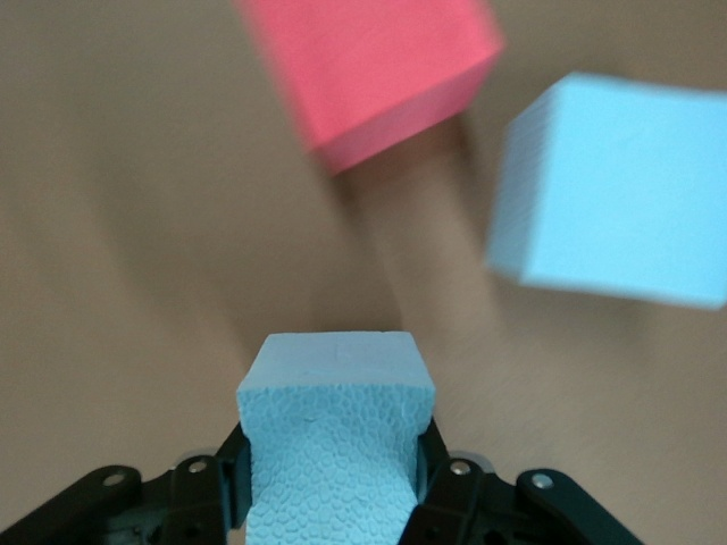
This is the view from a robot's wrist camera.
how far away is the light blue cube at pixel column 337, row 438 from the camera in this shot
Measure in mm.
131 mm

Assess if point column 228, row 229 is at a larger distance from the camera than point column 258, row 444. True or false?
True

what depth is point column 663, row 170 at
Measure in mm.
126 mm

How much further away from here is point column 459, row 385 than point column 281, row 508, in mm?
64 mm

From this vantage point, how far off is point column 198, row 168, in mm?
194 mm

Estimate how far from the lens point column 239, row 47 is. Measure in mm.
188 mm

In three-dimensional space, how far apart are point column 663, row 170 and the light blue cube at pixel column 337, row 438, in mm?
123 mm

